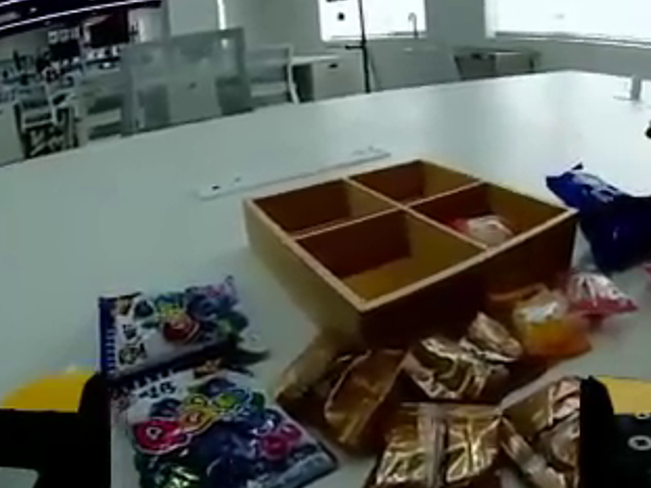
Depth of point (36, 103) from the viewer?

About 444.2 cm

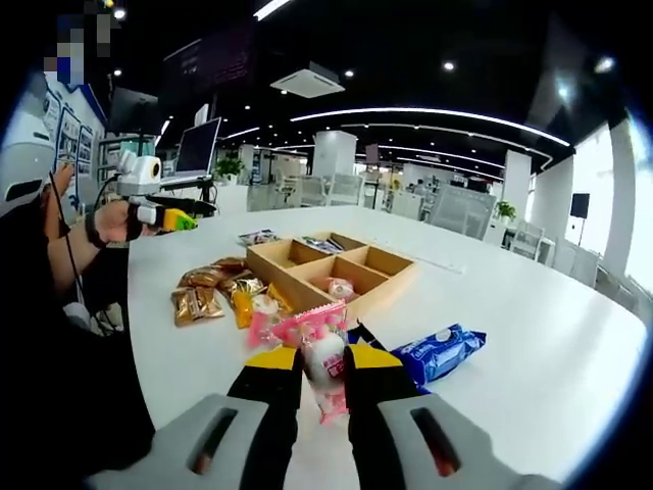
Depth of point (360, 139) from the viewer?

About 548.2 cm

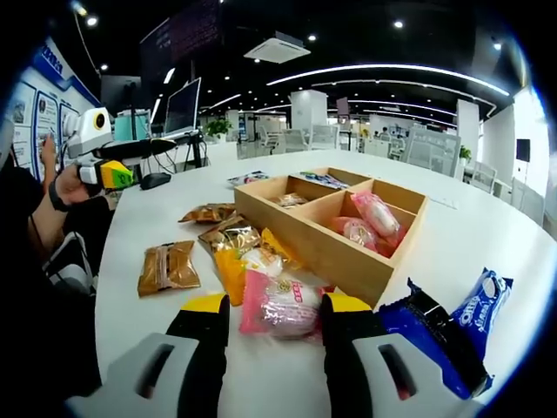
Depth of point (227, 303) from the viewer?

About 10.1 cm

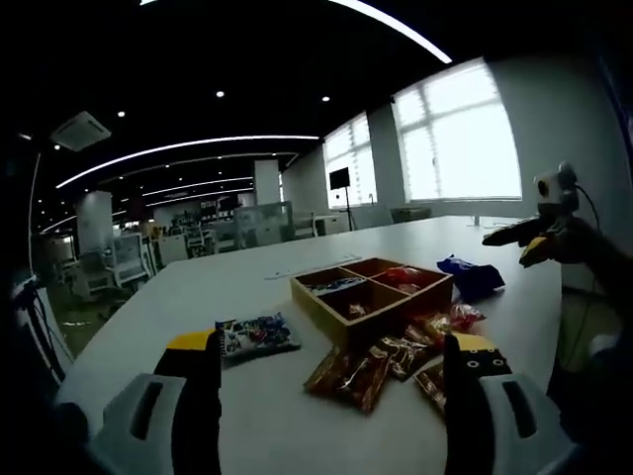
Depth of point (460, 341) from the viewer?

About 7.9 cm

